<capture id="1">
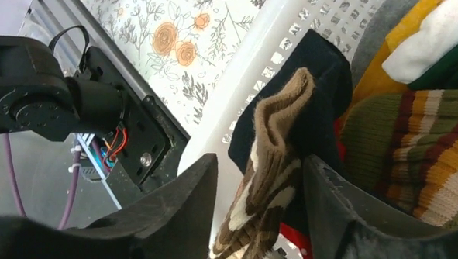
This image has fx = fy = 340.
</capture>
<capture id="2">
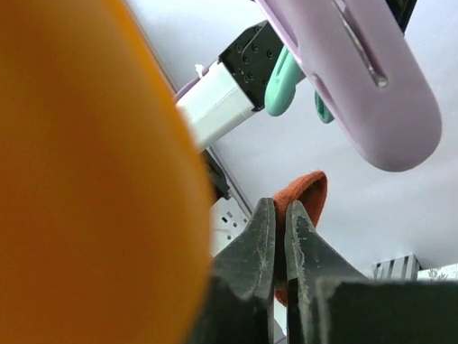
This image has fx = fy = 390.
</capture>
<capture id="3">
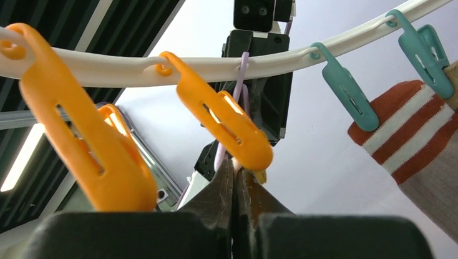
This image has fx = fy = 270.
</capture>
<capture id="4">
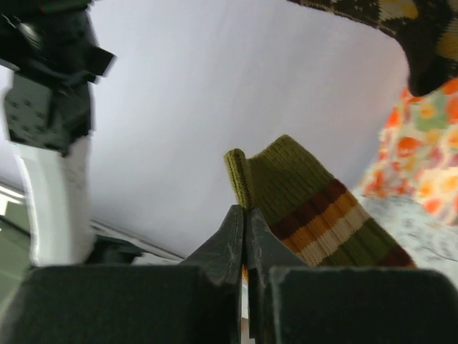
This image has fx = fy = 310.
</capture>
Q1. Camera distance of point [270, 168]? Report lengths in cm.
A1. 16.6 cm

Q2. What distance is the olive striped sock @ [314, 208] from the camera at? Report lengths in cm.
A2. 15.8 cm

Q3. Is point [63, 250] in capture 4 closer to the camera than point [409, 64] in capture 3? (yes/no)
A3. yes

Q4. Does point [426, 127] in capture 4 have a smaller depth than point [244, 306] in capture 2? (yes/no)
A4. no

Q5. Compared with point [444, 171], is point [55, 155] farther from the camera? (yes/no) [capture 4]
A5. no

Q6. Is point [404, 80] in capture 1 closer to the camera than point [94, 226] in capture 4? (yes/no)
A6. yes

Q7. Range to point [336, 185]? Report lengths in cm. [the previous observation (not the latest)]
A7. 66.4 cm

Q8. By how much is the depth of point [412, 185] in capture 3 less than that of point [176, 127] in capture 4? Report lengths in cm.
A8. 48.0 cm

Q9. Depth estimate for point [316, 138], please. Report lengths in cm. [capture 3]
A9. 66.8 cm

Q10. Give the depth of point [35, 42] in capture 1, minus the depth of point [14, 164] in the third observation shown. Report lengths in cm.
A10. -229.5 cm

